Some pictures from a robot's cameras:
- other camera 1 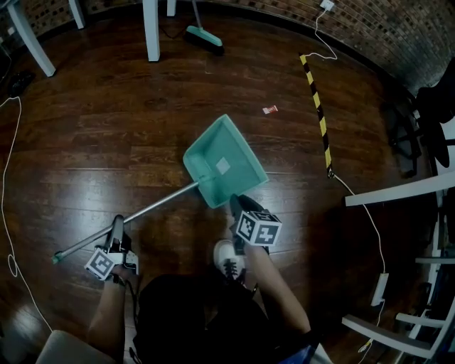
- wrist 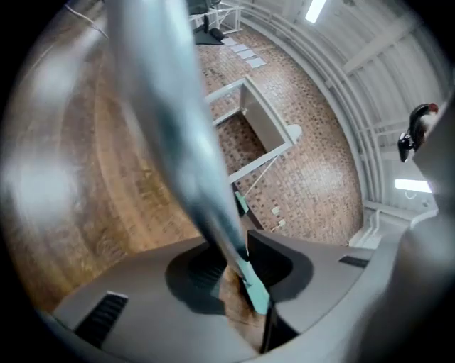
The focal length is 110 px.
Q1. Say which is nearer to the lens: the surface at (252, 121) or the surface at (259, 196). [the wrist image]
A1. the surface at (252, 121)

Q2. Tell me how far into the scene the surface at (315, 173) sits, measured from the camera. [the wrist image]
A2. 4.6 ft

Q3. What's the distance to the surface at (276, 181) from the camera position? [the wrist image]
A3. 4.6 ft

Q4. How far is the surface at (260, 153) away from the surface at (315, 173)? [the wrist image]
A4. 3.1 ft

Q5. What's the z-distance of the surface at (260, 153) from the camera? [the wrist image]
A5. 4.5 ft

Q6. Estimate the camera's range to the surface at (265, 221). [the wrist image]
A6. 4.7 ft

